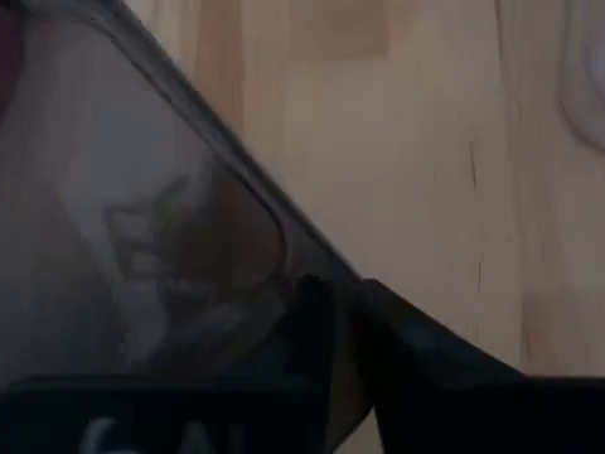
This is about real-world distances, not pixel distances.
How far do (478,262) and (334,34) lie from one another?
110 mm

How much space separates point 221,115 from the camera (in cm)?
17.0

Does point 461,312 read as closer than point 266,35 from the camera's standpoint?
Yes

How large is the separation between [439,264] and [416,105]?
6.3 cm

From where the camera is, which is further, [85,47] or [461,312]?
[85,47]

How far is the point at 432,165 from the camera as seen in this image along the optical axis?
0.15 metres

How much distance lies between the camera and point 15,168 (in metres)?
0.17

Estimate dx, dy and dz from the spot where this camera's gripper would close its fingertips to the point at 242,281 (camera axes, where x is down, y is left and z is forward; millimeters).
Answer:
(-1, 35, 37)

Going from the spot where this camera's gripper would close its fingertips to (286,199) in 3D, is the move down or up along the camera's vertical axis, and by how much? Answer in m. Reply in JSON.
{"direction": "up", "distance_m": 0.030}

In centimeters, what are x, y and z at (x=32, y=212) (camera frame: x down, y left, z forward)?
(-0.6, 10.6, 16.2)

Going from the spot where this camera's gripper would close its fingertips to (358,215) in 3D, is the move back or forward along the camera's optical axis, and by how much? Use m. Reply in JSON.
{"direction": "forward", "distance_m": 0.044}

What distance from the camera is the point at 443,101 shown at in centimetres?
15.8

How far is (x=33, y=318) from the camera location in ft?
0.52

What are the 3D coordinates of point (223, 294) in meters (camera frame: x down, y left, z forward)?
(0.024, 0.028, 0.146)

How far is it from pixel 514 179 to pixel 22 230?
190mm

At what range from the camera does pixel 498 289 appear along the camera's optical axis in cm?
13.9

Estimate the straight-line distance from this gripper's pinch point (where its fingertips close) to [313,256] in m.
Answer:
0.04

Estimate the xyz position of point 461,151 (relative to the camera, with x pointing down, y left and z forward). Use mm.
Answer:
(-28, -60, 152)

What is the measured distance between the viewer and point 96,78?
16.7cm

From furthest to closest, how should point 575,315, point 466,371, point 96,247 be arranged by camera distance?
point 96,247, point 575,315, point 466,371

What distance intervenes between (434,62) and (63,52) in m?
0.15

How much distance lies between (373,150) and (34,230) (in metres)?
0.14

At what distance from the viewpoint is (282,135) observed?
0.543 ft

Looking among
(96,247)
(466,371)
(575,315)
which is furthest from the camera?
(96,247)

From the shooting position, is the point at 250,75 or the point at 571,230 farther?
the point at 250,75

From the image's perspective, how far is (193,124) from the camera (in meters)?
0.16
